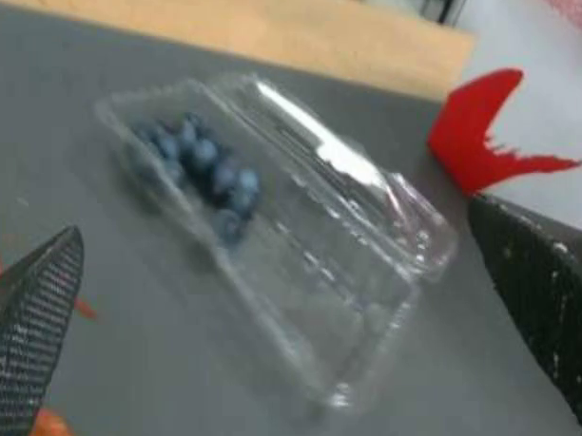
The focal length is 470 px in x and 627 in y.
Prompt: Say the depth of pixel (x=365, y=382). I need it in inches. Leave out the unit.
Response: 10.5

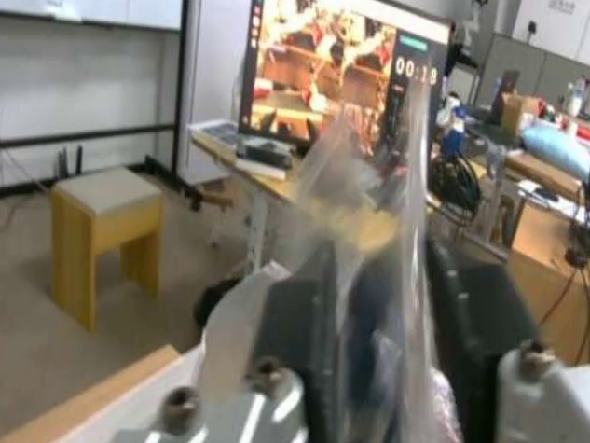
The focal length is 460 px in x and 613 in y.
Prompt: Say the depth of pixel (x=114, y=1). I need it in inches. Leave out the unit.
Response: 92.7

